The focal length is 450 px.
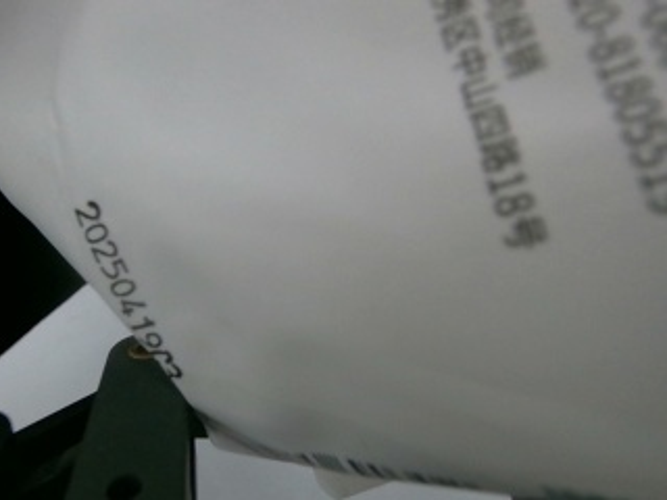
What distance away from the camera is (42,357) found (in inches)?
11.71

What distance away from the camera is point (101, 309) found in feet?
1.025

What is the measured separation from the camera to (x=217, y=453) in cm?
18.8

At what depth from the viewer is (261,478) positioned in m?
0.173

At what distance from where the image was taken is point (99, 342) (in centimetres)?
28.3

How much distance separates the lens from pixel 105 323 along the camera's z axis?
0.296 m

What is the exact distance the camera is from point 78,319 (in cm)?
31.4
